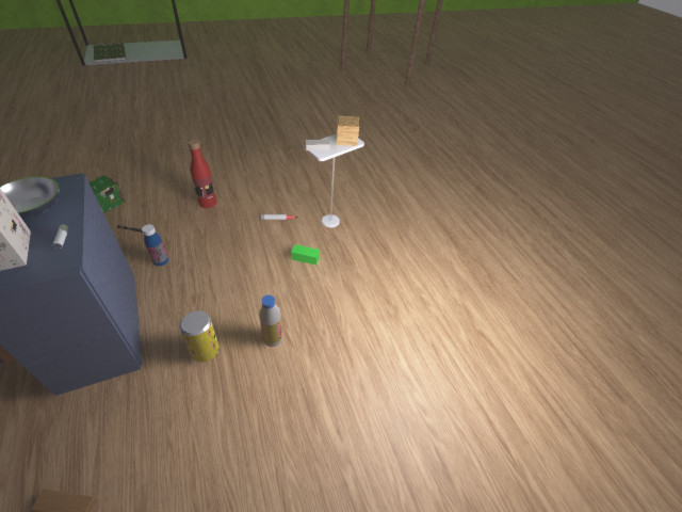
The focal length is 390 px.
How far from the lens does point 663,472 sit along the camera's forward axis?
82.0cm

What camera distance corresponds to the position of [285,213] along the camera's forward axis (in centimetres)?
132.3

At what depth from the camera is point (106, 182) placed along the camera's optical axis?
1.262 metres

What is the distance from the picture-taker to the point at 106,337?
796mm

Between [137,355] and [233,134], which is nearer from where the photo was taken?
[137,355]

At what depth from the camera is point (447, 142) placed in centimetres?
171.9

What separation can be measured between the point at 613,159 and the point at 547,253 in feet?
2.598

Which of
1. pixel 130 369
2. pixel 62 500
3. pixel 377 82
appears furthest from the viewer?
pixel 377 82

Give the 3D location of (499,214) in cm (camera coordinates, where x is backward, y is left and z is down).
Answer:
(-138.7, -56.1, -14.5)

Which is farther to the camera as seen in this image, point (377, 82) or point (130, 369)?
point (377, 82)

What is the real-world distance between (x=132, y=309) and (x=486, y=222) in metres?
1.118

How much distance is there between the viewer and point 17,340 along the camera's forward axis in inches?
28.08

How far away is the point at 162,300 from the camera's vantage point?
3.441 feet

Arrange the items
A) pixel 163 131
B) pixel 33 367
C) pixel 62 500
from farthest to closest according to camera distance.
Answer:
pixel 163 131 → pixel 33 367 → pixel 62 500

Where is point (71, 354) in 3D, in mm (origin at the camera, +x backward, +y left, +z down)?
(-791, 544, 199)

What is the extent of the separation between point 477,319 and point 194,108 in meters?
1.538

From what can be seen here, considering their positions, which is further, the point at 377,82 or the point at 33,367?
the point at 377,82

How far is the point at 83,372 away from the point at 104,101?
4.759ft

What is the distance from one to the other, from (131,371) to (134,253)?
39.8 centimetres

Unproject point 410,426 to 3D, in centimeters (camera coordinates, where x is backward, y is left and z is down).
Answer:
(-85.6, -15.3, 37.2)

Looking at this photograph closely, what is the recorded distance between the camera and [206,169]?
122.8 cm

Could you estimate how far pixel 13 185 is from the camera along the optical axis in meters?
0.774

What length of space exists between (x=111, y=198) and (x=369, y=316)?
91.8 centimetres
